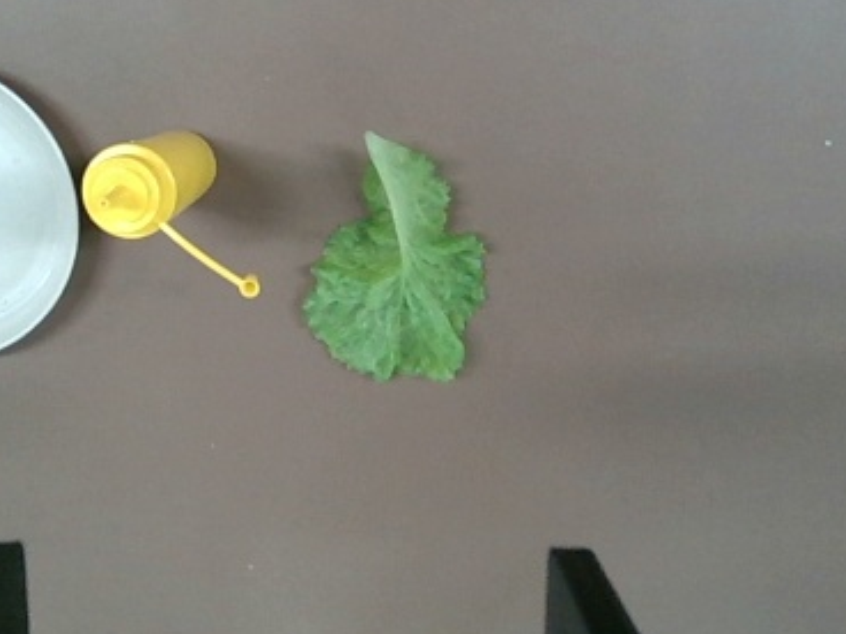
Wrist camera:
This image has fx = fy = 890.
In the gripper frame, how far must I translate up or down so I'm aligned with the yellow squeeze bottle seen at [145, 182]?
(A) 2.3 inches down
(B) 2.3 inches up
(B) 2.3 inches up

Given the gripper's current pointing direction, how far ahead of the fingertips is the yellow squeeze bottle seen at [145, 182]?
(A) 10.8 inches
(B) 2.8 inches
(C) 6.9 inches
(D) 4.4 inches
(A) 10.8 inches

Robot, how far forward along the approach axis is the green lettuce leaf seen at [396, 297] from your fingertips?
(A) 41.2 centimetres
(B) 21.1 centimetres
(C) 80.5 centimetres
(A) 41.2 centimetres

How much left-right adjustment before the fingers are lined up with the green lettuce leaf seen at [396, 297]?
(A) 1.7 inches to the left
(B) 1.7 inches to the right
(B) 1.7 inches to the right

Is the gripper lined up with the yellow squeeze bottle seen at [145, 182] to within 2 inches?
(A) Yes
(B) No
(B) No

